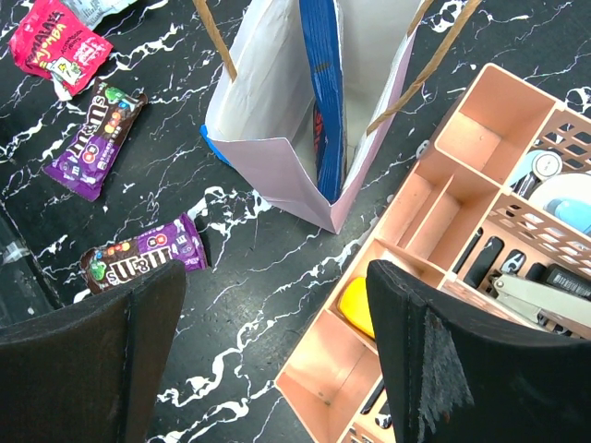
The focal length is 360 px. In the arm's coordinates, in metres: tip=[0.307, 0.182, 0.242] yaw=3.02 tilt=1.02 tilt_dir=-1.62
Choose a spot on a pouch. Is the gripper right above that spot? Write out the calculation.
Pouch: at (325, 82)
Going straight down, the gripper lands at: (306, 271)
Error right in the picture ≈ 0.022 m
Error up in the picture ≈ 0.106 m
Picture right, in the arm's axes = (cos(yaw), sin(yaw)) = (cos(3.02), sin(3.02)) = (-0.993, 0.121)
Picture up, in the arm's axes = (-sin(yaw), cos(yaw)) = (-0.121, -0.993)
Move = error right × picture right + error up × picture up = 0.022 × (-0.993, 0.121) + 0.106 × (-0.121, -0.993) = (-0.035, -0.103) m
Target = tip + move = (0.307, 0.182) + (-0.035, -0.103) = (0.272, 0.079) m
Length of the move = √((-0.035)² + (-0.103)²) = 0.109 m
Lined up (within 0.02 m)? 0.109 ≥ 0.02, so no
